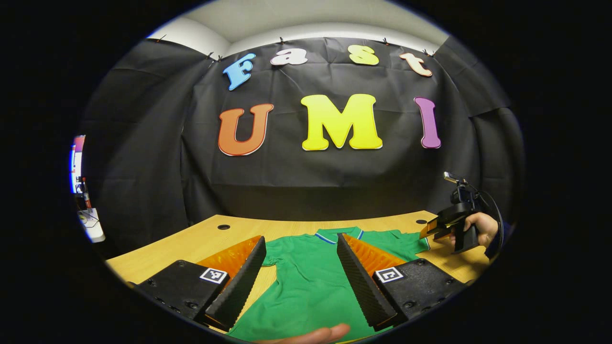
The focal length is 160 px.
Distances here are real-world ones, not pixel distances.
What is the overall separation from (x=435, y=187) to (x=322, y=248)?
621mm

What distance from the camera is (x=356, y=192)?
1.905ft

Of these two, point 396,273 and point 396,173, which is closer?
point 396,273

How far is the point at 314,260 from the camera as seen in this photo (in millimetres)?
326

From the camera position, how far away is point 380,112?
55.8 cm

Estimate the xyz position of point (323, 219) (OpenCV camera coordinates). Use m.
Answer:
(0.080, 0.203, 0.613)

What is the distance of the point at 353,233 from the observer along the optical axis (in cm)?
45.3

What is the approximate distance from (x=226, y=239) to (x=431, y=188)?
0.89 m

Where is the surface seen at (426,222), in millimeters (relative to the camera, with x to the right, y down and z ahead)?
(493, 214, 444)

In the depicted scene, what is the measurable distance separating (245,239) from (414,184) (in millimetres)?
718

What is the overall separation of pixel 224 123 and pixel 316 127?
18.64 inches

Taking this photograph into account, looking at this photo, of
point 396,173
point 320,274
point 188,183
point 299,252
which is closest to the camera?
point 320,274

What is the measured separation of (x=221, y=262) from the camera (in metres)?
0.08

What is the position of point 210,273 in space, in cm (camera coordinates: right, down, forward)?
(-5.7, 6.6, 6.0)

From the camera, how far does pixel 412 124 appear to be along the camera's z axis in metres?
0.52

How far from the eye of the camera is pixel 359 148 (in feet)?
1.86

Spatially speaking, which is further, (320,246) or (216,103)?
(216,103)

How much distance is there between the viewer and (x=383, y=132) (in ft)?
1.81

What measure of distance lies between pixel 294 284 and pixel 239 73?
113.4 cm

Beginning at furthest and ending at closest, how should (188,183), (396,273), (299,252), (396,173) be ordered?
(188,183), (396,173), (299,252), (396,273)

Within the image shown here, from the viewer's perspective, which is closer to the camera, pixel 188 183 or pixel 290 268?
pixel 290 268

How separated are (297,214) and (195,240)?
1.378ft

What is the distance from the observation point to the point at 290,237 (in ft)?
1.51
